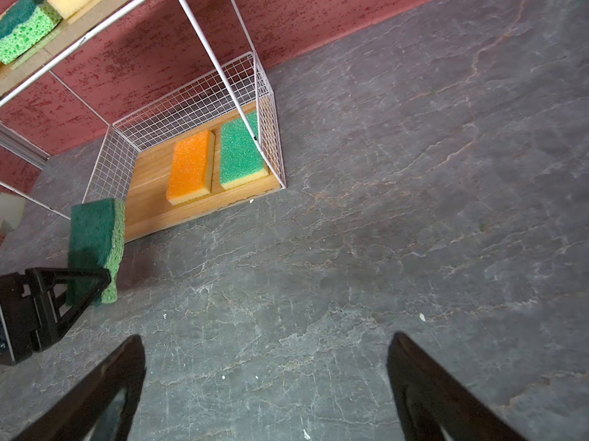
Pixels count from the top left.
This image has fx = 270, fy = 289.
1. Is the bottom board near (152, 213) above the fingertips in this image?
Yes
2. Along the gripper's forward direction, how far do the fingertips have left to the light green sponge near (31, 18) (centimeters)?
About 18.9cm
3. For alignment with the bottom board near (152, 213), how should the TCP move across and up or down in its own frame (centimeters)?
17.3cm to the left, then 12.4cm down
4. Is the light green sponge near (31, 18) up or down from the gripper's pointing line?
Up
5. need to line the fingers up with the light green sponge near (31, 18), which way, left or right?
Left
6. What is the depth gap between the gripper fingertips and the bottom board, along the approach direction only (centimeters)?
About 31.4cm
